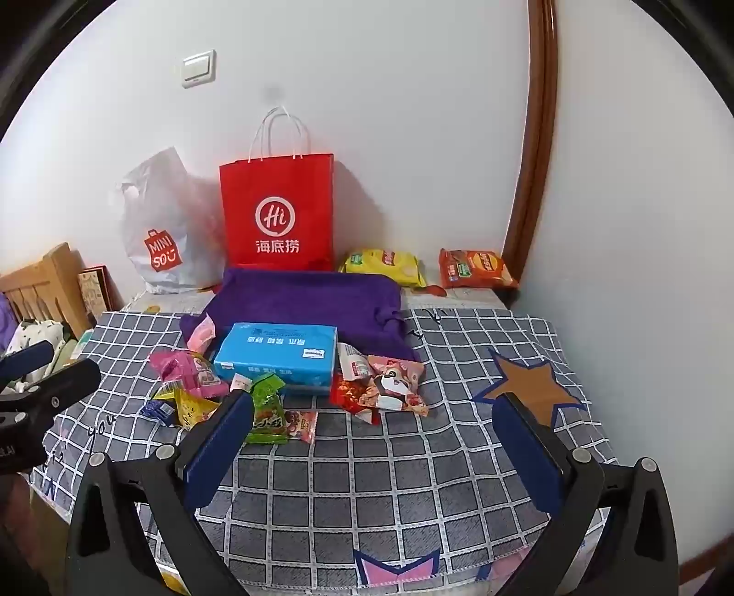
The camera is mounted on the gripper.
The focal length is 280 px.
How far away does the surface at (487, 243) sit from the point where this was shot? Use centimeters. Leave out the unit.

70.0

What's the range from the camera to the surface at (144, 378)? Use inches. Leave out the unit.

12.8

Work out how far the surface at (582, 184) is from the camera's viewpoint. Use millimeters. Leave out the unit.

416

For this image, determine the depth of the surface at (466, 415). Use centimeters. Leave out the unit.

32.7

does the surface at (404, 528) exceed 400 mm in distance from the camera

Nope.

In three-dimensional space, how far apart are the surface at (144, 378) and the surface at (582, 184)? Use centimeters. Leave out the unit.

86.8

